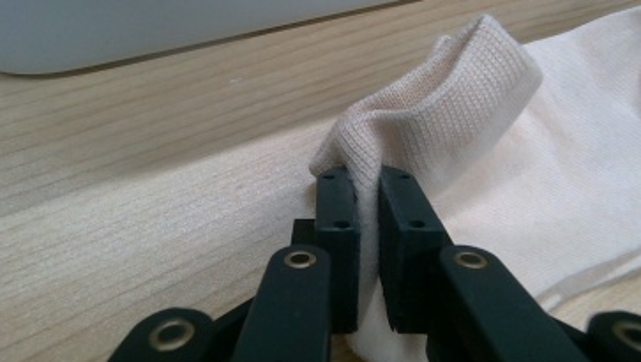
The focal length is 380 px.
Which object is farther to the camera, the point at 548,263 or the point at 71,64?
the point at 71,64

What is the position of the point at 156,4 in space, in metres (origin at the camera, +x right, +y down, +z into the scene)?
(-0.048, -0.052, 0.112)

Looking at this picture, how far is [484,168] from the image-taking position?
11.4cm

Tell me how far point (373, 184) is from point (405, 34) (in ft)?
0.277

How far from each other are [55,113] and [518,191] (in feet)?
0.474

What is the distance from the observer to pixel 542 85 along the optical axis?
5.38 inches

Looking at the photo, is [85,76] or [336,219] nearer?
[336,219]

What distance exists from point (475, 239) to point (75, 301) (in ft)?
0.345

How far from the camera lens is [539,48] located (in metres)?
0.146

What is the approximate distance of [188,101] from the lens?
0.422ft

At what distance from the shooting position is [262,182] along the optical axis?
119 mm

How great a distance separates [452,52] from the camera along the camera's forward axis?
107 millimetres

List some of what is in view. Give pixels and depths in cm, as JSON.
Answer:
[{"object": "fabric", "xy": [516, 142], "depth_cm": 12.1}]

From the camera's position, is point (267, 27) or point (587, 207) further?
point (267, 27)

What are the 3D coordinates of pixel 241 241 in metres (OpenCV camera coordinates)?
(-0.023, 0.017, 0.110)

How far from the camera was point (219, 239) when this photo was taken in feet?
0.361

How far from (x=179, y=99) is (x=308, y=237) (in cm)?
7.3

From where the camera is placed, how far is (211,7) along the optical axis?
0.121 metres
